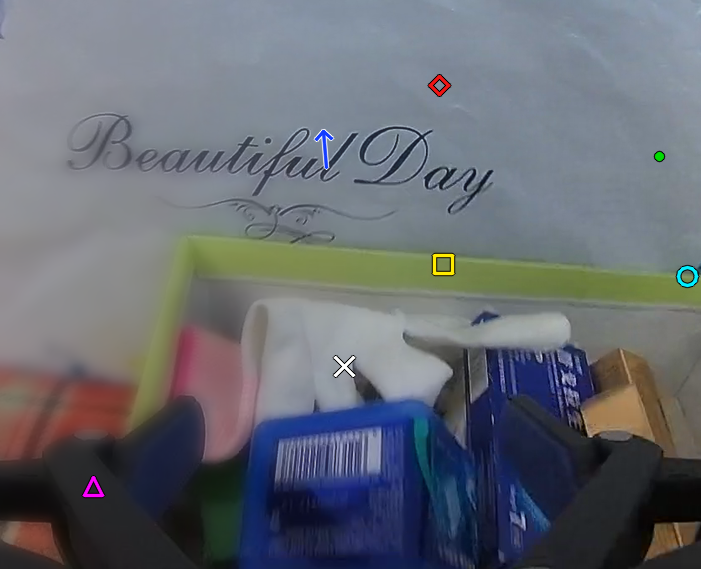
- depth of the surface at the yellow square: 26 cm
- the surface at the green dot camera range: 24 cm
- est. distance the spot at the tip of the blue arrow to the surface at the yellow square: 8 cm
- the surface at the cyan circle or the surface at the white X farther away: the surface at the cyan circle
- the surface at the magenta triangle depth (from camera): 8 cm
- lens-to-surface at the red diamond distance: 22 cm
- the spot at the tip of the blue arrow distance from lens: 23 cm
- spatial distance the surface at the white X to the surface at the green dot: 16 cm
